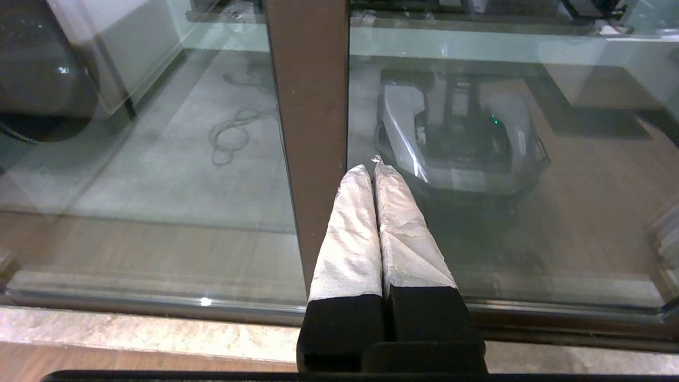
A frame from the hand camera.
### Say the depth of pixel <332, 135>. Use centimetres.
25.2 cm

